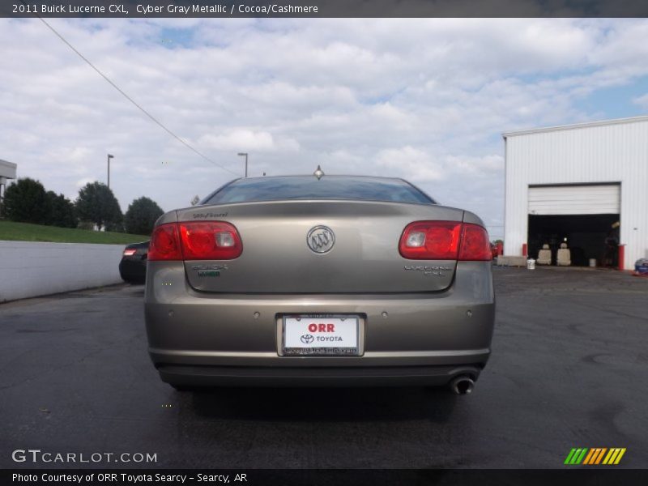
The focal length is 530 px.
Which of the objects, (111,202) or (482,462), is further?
(111,202)

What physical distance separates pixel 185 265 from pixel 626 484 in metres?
2.25

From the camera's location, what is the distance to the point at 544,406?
11.2 feet

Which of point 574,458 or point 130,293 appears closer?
point 574,458

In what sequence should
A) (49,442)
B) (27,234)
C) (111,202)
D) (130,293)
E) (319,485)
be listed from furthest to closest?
(111,202) > (27,234) > (130,293) > (49,442) > (319,485)

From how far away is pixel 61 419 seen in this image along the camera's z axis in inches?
121

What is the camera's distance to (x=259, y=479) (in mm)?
2346

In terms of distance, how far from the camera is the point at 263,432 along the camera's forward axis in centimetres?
290

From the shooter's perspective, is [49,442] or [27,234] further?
[27,234]

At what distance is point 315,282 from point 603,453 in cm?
167

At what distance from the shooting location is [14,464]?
2.47 m

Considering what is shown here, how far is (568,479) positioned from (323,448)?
3.73 ft

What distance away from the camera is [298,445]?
8.96 feet

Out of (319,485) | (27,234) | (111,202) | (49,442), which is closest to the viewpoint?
(319,485)

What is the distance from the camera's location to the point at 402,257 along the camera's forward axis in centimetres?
263

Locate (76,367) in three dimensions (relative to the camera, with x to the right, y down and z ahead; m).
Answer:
(-2.01, 1.01, 4.33)

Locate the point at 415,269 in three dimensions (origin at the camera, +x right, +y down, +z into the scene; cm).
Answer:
(45, 13, 263)

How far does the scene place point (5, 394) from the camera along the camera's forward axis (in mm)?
3570

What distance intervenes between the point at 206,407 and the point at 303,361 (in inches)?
42.8

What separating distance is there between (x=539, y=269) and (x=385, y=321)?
2435 centimetres

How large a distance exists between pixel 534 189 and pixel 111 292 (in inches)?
847

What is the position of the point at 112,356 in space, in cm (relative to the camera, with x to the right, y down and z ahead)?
(-187, 101, 471)

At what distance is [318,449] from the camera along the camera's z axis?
2.68 meters
